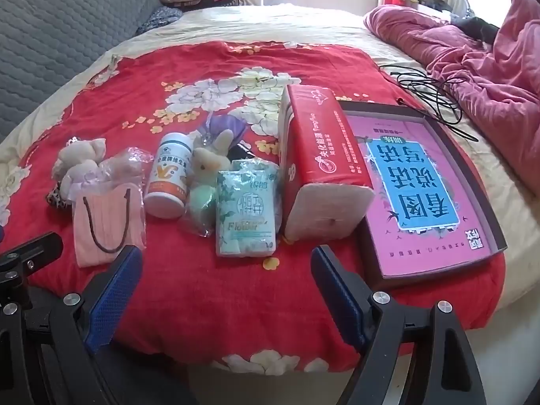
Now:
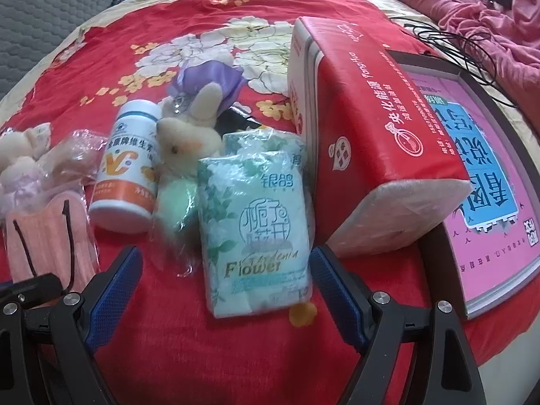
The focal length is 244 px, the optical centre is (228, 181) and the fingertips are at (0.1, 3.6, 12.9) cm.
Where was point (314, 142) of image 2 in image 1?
[283, 167]
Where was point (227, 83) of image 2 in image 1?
[237, 130]
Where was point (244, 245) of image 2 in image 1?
[238, 214]
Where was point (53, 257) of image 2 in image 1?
[111, 226]
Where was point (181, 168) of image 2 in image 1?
[206, 178]
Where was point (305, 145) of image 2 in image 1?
[279, 169]
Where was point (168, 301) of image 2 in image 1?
[191, 253]
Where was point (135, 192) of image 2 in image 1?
[176, 190]
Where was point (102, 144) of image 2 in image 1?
[151, 159]
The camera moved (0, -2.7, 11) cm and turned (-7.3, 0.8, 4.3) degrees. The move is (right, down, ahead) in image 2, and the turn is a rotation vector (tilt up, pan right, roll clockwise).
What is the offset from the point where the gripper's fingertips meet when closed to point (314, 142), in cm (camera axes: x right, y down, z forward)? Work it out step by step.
Same point in image 1: (283, 167)
Lens distortion: too large to triangulate
Depth ≈ 14.6 cm
Right of the camera ≈ 5.4 cm
Down from the camera ≈ -2.5 cm
From the fingertips = (right, down, depth) − fingertips = (5.4, -2.5, 14.6) − (0.1, 3.6, 12.9) = (5.3, -6.1, 1.7) cm
Is that point where the fingertips would close? no
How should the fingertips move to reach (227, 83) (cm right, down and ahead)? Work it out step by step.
Same point in image 1: (237, 130)
Lens distortion: too large to triangulate
Depth ≈ 15.4 cm
Right of the camera ≈ -0.1 cm
Down from the camera ≈ -6.6 cm
From the fingertips = (right, down, depth) − fingertips = (-0.1, -6.6, 15.4) − (0.1, 3.6, 12.9) = (-0.2, -10.2, 2.5) cm
Is that point where the fingertips would close? no
